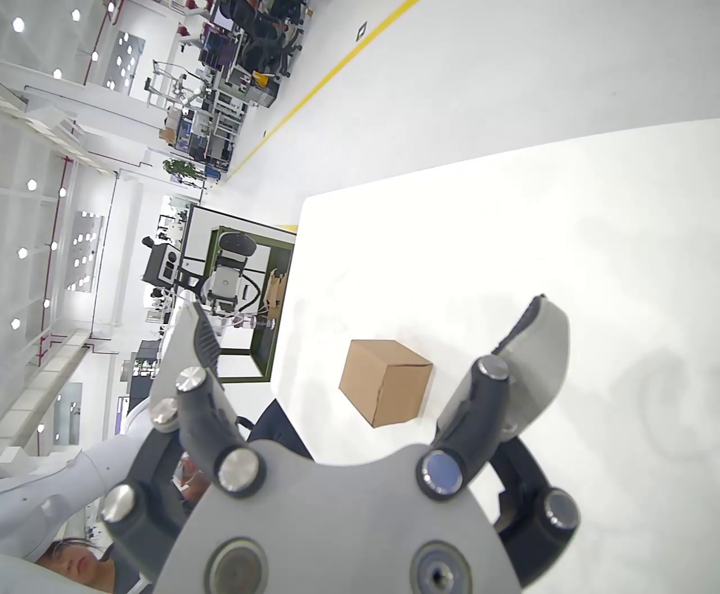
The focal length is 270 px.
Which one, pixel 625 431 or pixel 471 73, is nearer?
pixel 625 431

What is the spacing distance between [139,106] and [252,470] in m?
6.583

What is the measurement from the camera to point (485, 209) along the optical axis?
32.0cm

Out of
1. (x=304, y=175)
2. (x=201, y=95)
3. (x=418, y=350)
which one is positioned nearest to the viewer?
(x=418, y=350)

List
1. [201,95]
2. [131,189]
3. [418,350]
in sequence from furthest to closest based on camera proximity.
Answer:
[131,189] → [201,95] → [418,350]

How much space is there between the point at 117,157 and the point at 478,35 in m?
6.540

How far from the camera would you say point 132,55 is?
442.9 centimetres

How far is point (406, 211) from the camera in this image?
436 mm

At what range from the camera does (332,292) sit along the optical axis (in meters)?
0.598

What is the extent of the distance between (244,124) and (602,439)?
5705 millimetres

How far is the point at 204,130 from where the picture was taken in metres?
4.575

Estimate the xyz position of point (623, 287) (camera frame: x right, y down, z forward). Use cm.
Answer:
(22.4, 0.6, 20.5)

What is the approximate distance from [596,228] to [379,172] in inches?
57.12

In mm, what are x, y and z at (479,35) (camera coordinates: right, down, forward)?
(558, -1073, 1101)

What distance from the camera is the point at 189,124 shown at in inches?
177.30

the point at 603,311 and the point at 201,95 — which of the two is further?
the point at 201,95

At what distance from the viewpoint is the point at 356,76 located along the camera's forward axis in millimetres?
1959

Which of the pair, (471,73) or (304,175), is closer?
(471,73)

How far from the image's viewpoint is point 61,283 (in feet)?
15.977

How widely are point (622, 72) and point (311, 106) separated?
2496 mm

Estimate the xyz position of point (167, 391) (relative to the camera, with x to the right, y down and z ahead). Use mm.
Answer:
(-57, 34, 79)

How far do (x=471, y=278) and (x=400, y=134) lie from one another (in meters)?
1.390

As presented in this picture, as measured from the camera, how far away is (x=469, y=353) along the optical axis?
0.315m
